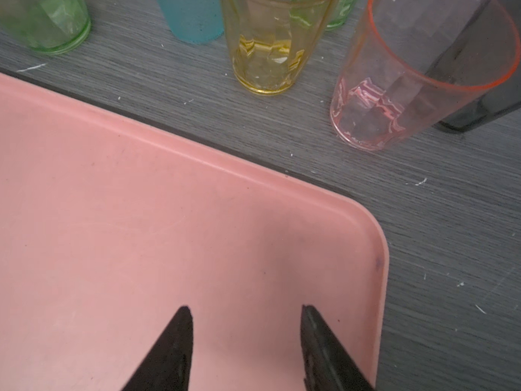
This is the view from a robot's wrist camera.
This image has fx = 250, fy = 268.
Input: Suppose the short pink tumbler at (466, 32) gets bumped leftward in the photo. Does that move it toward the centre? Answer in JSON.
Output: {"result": "yes"}
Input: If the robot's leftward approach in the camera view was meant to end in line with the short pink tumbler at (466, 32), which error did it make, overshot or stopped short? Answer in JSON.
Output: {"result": "overshot"}
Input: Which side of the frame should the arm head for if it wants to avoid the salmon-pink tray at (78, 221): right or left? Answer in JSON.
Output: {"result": "right"}
